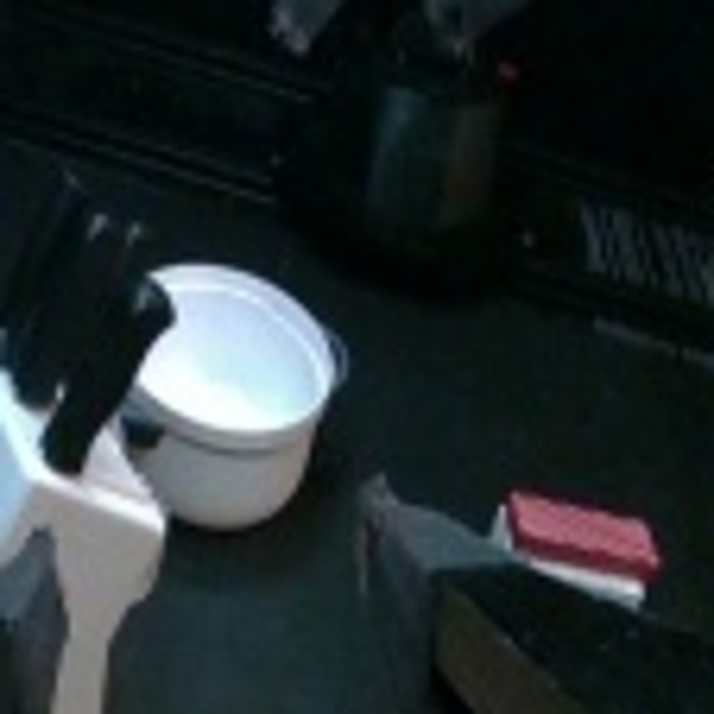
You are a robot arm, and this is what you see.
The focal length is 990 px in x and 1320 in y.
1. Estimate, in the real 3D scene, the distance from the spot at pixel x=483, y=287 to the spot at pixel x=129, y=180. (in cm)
26.3 centimeters
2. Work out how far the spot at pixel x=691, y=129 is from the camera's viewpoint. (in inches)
37.8 inches
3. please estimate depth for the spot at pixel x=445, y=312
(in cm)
70.0 centimeters
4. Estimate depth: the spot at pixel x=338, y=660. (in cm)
46.9 centimeters
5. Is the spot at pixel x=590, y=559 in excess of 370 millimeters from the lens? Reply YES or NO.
YES
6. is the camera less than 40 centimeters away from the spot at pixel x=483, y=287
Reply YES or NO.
NO
